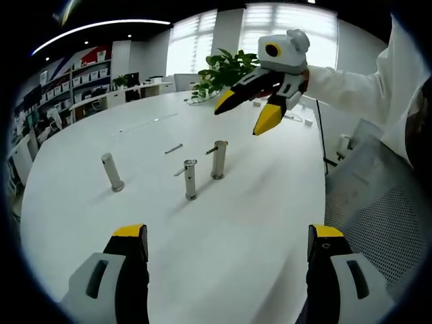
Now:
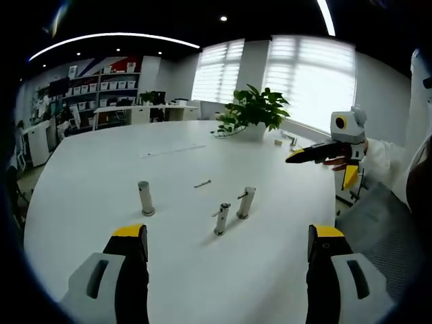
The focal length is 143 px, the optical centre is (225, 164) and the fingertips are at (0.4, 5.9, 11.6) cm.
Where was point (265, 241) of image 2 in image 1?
[245, 201]
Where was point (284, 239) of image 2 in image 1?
[267, 198]
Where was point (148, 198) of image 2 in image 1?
[114, 172]
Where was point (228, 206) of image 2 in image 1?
[193, 162]
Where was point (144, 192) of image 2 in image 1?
[109, 165]
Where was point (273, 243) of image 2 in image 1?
[254, 202]
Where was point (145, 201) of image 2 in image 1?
[112, 175]
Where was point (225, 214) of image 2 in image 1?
[191, 173]
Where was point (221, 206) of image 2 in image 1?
[185, 163]
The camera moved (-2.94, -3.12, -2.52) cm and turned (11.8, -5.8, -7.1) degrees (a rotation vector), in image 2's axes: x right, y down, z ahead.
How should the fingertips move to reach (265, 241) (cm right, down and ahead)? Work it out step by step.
In image 1: (245, 201)
Lens distortion: too large to triangulate
Depth by eye ≈ 22.2 cm
Right of the camera ≈ 7.2 cm
Down from the camera ≈ 13.6 cm
Offset = (right, down, depth) − fingertips = (7.2, 13.6, 22.2) − (0.4, 5.9, 11.6) = (6.8, 7.7, 10.6) cm
Would the fingertips close on that exact spot? no
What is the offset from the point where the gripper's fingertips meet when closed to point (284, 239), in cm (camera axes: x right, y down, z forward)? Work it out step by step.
In image 1: (267, 198)
Lens distortion: too large to triangulate
Depth by eye ≈ 22.7 cm
Right of the camera ≈ 11.2 cm
Down from the camera ≈ 14.2 cm
Offset = (right, down, depth) − fingertips = (11.2, 14.2, 22.7) − (0.4, 5.9, 11.6) = (10.8, 8.3, 11.1) cm
Would the fingertips close on that exact spot? no
